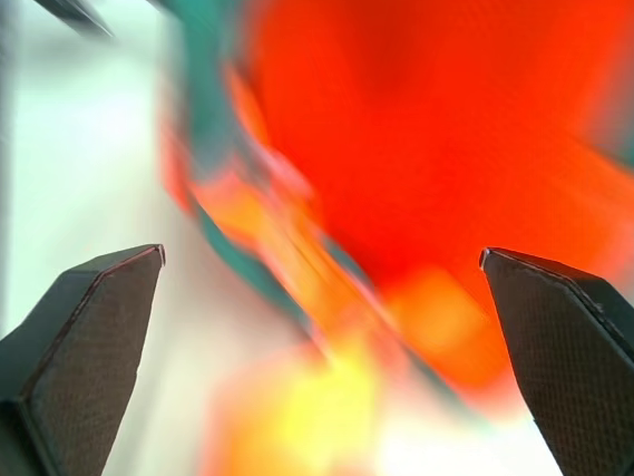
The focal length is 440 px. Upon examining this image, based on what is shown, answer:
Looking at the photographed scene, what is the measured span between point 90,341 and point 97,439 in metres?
0.017

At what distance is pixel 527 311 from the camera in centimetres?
8.6

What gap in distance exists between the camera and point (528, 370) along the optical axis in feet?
0.284

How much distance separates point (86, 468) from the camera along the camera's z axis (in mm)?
66

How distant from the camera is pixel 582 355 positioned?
2.74 inches

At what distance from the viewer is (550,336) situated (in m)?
0.078

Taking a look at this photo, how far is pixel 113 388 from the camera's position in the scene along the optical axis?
75mm

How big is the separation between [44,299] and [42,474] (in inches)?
1.01

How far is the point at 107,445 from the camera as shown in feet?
0.244

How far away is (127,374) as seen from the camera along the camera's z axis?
8.2cm

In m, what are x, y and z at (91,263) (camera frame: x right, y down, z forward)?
(-0.044, 0.005, 0.084)

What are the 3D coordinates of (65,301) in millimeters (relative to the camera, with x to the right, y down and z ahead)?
(-39, 10, 66)

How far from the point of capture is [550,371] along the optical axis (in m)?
0.078

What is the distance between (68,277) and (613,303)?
0.089m

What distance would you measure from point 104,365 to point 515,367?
0.080 metres

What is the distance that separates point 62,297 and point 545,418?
0.085 meters

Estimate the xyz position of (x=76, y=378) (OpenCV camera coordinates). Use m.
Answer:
(-0.035, 0.020, 0.062)
